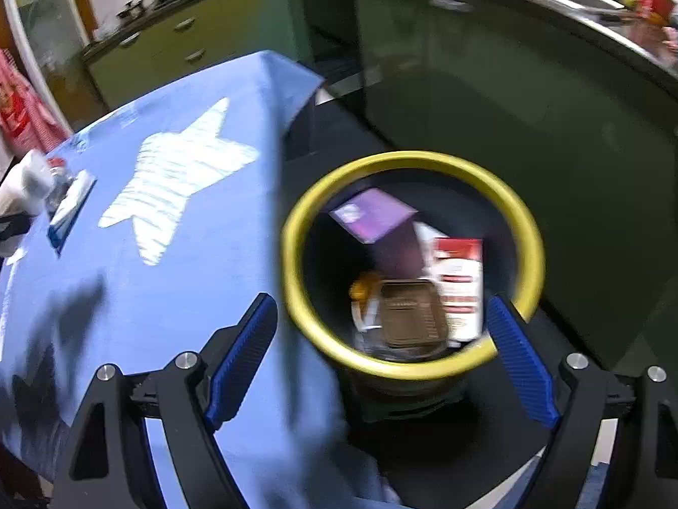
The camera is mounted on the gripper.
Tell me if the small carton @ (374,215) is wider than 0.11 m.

Nope.

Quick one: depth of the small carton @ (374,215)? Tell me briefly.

The camera is separated from the small carton @ (374,215) by 30.8 cm.

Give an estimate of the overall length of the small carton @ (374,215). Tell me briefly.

The actual length of the small carton @ (374,215) is close to 10.9 cm.

